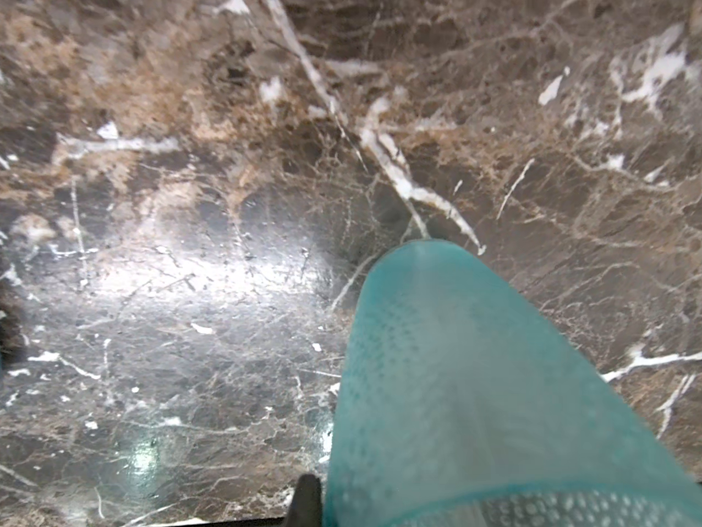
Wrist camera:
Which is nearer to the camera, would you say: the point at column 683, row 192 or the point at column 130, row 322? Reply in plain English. The point at column 130, row 322, it seems.
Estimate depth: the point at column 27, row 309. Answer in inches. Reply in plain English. The depth is 6 inches.
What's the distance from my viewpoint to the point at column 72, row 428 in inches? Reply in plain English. The depth is 7 inches.
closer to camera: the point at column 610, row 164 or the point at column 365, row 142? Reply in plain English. The nearer one is the point at column 365, row 142.
